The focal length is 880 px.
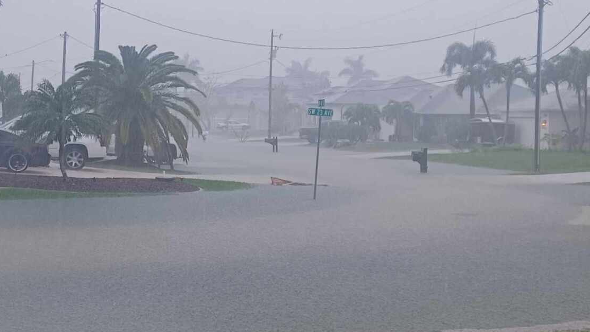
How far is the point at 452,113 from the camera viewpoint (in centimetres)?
6661

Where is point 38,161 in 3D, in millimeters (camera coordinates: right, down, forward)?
(-7151, -126, 24423)

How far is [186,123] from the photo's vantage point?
128 feet

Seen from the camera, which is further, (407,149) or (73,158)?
(407,149)

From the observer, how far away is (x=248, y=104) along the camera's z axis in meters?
77.2

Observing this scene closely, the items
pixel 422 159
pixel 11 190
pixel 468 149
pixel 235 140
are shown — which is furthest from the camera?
pixel 235 140

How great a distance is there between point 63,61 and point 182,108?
4.29 m

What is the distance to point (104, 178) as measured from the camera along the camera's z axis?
2319 cm

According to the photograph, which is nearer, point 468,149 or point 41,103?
point 41,103

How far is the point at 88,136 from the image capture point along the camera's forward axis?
25.3m

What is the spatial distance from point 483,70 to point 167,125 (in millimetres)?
38007

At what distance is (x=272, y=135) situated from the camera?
221 ft

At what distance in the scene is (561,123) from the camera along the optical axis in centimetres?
5220

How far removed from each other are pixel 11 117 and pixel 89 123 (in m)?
5.57

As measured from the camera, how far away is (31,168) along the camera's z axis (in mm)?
24902

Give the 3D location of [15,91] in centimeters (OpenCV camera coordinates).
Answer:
(-802, -214, 2512)

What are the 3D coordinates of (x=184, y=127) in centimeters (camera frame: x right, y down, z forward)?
(-389, -136, 3094)

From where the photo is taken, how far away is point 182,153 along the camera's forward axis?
30962 millimetres

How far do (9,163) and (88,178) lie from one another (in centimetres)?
232

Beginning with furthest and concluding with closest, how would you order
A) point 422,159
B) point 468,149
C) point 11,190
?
point 468,149
point 422,159
point 11,190

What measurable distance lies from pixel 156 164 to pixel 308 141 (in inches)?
1254

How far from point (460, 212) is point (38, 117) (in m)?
10.2
